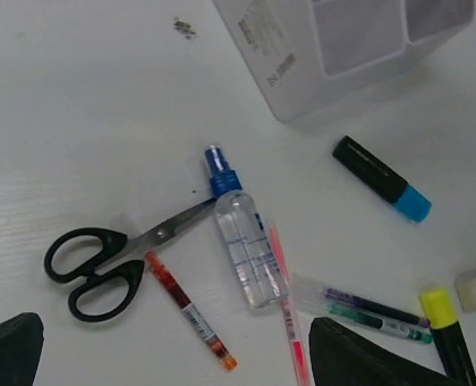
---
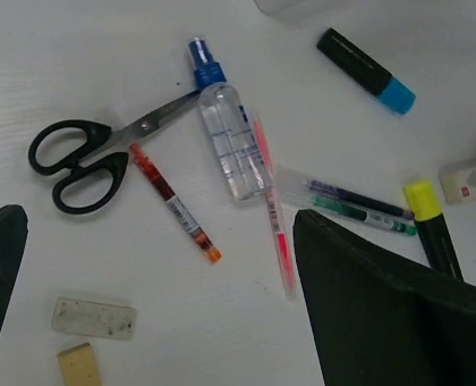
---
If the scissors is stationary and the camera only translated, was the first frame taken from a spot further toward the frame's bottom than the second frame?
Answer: no
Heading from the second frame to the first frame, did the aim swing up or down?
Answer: up
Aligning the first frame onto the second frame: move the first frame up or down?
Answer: up
